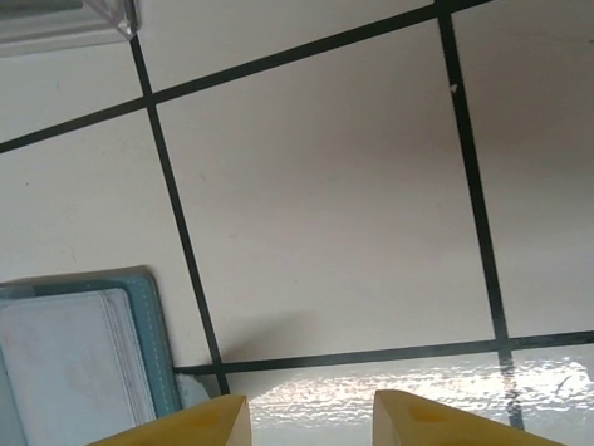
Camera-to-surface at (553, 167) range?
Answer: ~13.7 centimetres
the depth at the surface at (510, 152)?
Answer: ~14.0 centimetres
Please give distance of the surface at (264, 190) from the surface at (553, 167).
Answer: ~8.7 centimetres
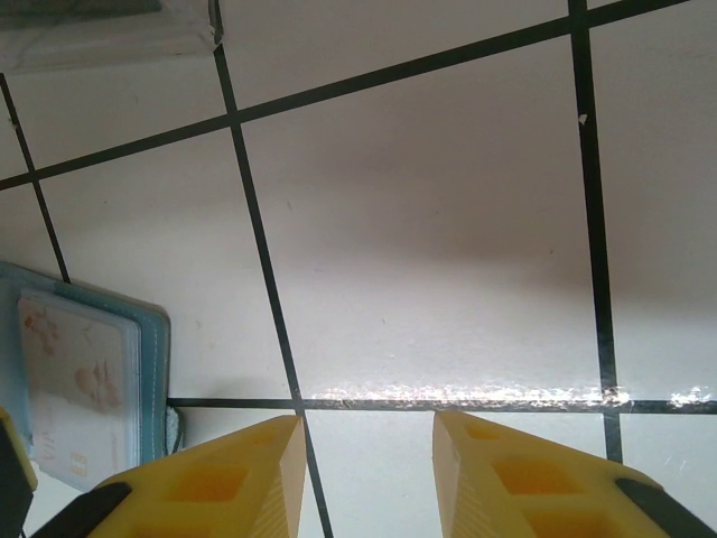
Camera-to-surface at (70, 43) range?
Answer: ~15.4 centimetres
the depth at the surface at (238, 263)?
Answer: ~15.4 centimetres
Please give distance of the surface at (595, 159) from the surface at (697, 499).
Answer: ~9.7 centimetres
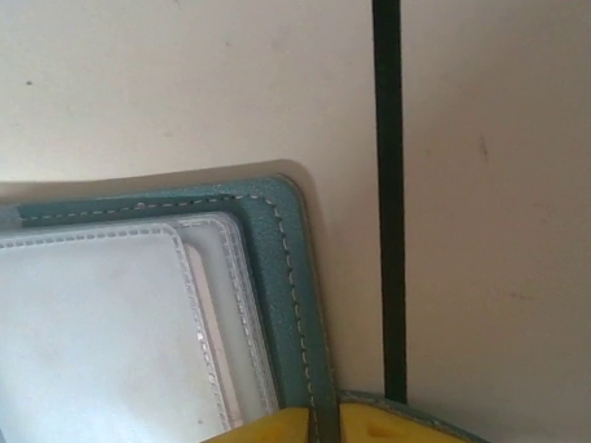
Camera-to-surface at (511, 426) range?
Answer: ~8.3 centimetres
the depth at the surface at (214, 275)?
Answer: ~9.1 centimetres
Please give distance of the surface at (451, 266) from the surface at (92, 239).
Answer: ~6.5 centimetres
